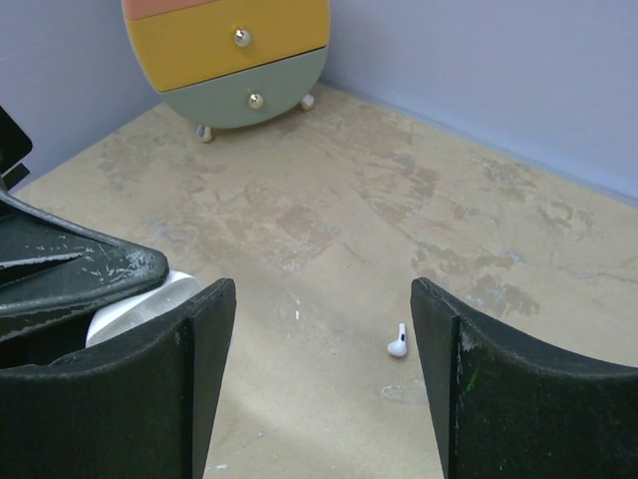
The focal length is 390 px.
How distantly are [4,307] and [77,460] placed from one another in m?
0.10

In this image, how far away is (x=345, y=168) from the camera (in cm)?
49.8

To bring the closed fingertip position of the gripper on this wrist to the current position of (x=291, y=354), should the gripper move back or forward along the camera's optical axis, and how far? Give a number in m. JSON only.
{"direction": "forward", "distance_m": 0.206}

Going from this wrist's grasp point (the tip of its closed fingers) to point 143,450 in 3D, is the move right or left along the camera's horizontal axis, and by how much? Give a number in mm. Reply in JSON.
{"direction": "left", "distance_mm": 35}

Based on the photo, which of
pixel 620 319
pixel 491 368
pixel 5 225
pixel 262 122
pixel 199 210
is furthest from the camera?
pixel 262 122

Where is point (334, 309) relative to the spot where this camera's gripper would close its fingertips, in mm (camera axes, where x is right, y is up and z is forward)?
(10, -47, 230)

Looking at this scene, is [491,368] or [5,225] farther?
[5,225]

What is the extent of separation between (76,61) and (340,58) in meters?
0.38

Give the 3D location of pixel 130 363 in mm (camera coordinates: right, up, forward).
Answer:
(-36, -22, 71)

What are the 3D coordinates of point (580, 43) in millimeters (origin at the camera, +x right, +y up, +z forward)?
(257, 202, 389)

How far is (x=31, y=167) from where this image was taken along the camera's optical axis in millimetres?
544

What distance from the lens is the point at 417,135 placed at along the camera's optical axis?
529 millimetres

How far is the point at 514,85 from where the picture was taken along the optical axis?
459mm

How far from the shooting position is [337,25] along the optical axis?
57.0 cm

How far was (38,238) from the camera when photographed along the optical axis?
15.7cm

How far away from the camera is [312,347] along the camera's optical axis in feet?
1.18

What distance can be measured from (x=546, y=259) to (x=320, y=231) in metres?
0.24

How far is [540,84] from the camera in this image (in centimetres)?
43.9

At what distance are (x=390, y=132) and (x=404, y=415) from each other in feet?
1.20

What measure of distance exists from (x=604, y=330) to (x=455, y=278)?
0.448 ft

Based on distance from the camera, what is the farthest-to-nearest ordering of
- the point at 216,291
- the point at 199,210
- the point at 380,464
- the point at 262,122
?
1. the point at 262,122
2. the point at 199,210
3. the point at 380,464
4. the point at 216,291

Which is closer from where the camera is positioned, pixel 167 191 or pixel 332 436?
pixel 332 436

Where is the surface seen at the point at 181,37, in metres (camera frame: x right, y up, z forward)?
(-0.157, 0.226, 0.423)

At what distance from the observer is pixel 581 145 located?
1.490 ft

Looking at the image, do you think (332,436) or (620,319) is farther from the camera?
(620,319)

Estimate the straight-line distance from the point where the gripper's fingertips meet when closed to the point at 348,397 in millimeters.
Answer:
214
